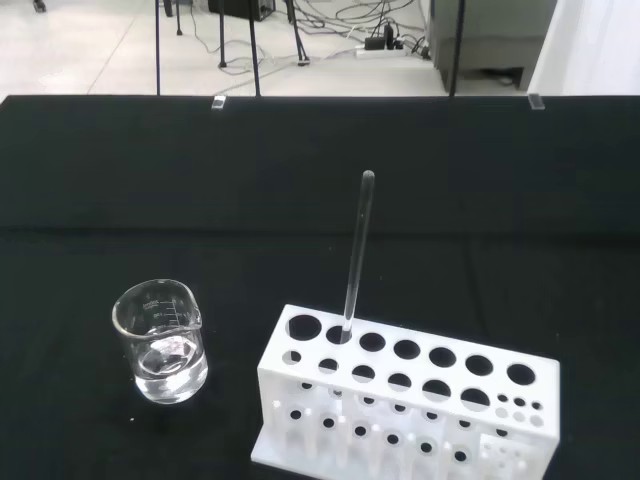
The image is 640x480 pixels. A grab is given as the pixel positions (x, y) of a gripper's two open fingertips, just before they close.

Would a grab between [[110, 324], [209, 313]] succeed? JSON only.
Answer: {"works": true}

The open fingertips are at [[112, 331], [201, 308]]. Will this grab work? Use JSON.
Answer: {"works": true}

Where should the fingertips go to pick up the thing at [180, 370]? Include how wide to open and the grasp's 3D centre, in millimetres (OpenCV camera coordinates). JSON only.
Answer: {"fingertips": [[106, 343], [209, 312]], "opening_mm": 89, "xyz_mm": [-143, 76, 536]}

